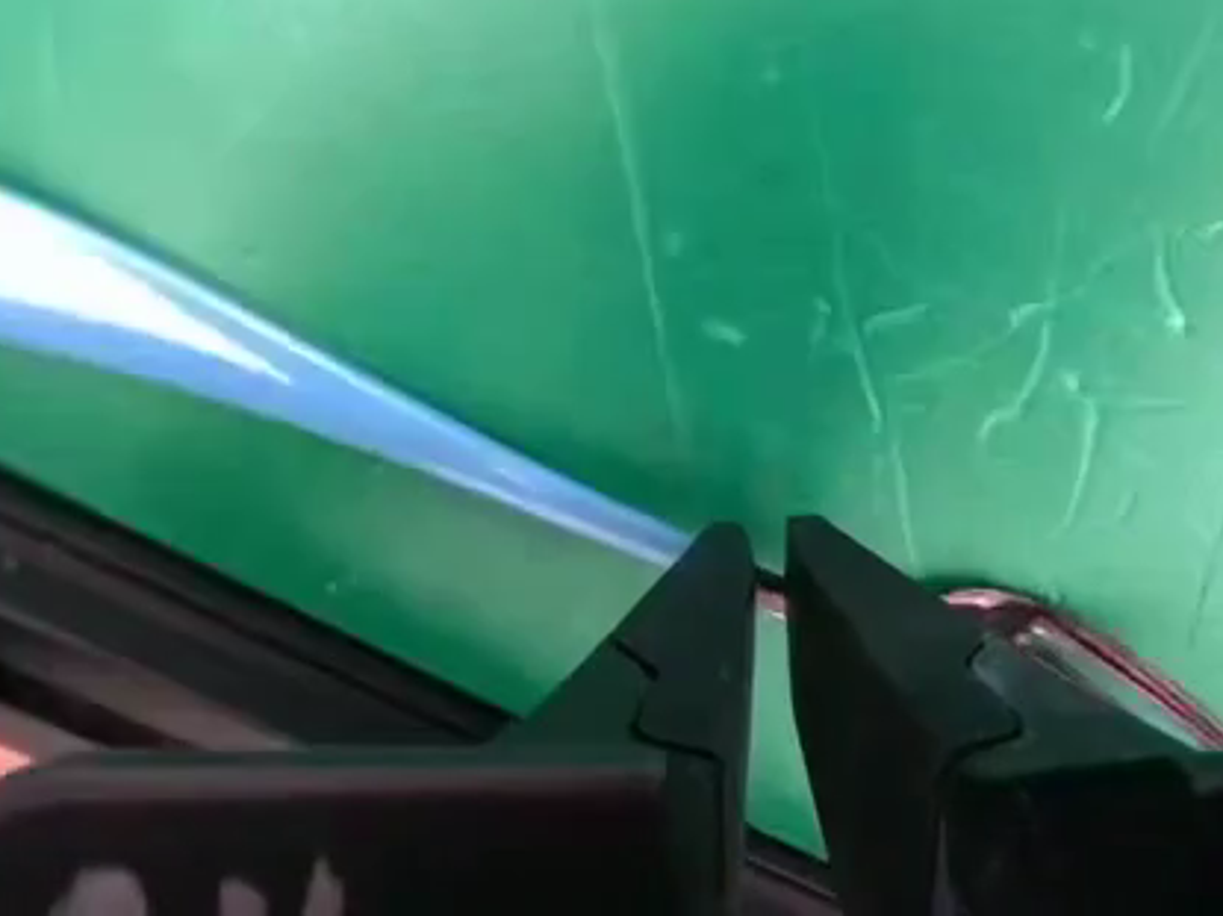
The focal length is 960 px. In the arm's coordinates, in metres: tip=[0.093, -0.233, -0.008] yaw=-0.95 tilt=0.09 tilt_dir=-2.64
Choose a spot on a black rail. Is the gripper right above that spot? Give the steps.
Black rail: at (19, 625)
Where the gripper would land: (758, 518)
Gap right in the image: about -0.084 m
Gap up in the image: about -0.006 m
Image right, in the arm's axes = (cos(yaw), sin(yaw)) = (cos(-0.95), sin(-0.95)) = (0.582, -0.813)
Image up, in the arm's axes = (-sin(yaw), cos(yaw)) = (0.813, 0.582)
Move = gap right * image right + gap up * image up = -0.084 * (0.582, -0.813) + (-0.006) * (0.813, 0.582) = (-0.054, 0.065) m
Goal = tip + move = (0.093, -0.233) + (-0.054, 0.065) = (0.039, -0.168) m
Length of the move = sqrt((-0.054)^2 + 0.065^2) = 0.085 m
Lined up (within 0.02 m)? 0.085 >= 0.02, so no
